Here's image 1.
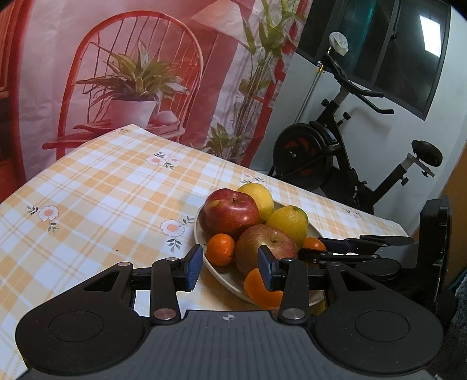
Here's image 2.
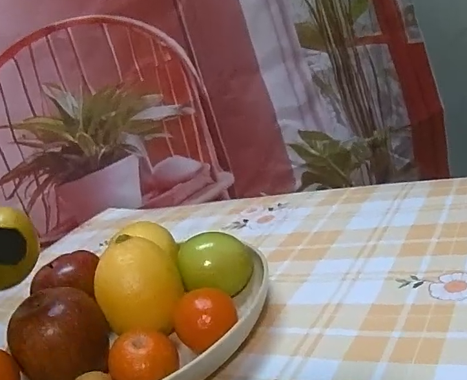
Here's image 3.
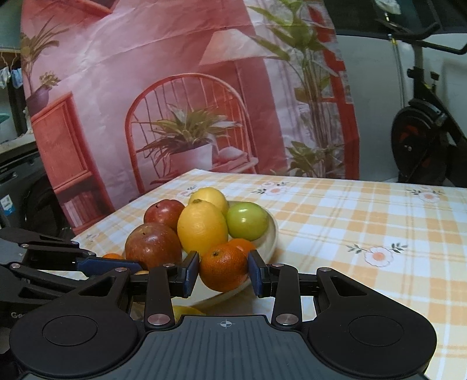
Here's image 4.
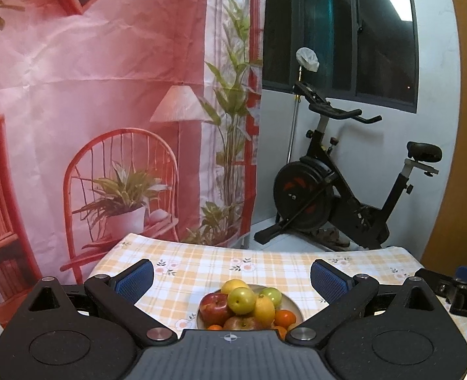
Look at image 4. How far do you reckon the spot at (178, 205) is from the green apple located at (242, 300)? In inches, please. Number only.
22.8
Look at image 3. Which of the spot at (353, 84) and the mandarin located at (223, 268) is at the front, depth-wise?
mandarin located at (223, 268)
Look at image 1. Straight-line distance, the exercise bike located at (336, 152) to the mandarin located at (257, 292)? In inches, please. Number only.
50.7
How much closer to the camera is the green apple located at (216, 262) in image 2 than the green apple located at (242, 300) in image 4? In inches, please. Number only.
2.3
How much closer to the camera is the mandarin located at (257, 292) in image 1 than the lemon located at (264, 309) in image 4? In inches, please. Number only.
8.2
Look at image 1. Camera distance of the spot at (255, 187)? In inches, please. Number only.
11.8
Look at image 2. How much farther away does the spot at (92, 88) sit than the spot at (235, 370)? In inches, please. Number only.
19.5
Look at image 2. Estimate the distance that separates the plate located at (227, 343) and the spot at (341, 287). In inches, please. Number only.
3.6
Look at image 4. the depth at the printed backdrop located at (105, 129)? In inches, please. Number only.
22.8
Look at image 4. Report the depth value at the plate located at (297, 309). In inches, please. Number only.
16.3
